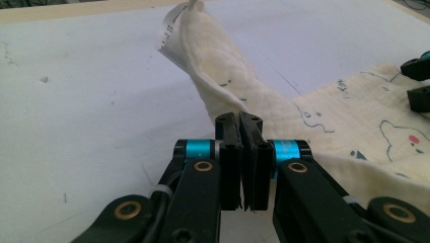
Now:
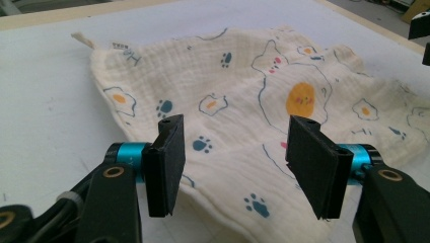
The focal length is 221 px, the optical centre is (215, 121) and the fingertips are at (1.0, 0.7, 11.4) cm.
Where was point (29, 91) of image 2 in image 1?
[93, 81]
